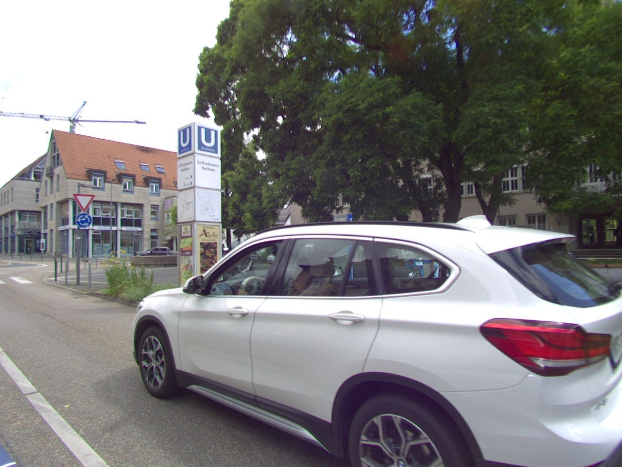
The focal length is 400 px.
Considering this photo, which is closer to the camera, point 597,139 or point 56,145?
point 597,139

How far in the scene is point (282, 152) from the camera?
49.9 ft

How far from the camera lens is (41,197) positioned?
179 ft

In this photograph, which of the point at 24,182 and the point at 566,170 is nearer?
the point at 566,170

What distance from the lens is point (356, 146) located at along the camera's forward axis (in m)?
12.2

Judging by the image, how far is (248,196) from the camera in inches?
766

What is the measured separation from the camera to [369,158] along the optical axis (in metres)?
12.2

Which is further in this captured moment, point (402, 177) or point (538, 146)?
point (402, 177)

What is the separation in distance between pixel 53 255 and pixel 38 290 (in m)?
42.3

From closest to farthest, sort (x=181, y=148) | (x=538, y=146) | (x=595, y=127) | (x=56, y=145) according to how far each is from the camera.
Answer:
1. (x=181, y=148)
2. (x=595, y=127)
3. (x=538, y=146)
4. (x=56, y=145)

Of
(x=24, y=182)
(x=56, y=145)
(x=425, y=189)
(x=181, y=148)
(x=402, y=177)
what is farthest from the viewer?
(x=24, y=182)

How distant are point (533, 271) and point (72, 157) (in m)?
57.9

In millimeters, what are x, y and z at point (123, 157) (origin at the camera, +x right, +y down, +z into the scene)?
(-27157, -10674, 56092)

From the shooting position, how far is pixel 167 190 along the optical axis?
2218 inches

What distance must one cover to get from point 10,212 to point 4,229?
7.91 m

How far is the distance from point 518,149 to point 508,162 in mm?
388

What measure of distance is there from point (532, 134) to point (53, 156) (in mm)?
58083

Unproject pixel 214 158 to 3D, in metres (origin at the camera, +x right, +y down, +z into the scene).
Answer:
(-2.28, -1.71, 9.22)

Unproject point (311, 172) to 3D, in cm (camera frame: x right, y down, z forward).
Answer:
(-1, -212, 1418)

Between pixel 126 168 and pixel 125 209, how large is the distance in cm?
635

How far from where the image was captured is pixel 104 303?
33.6 feet

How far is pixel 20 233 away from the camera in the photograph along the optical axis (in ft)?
188

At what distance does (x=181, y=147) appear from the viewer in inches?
359
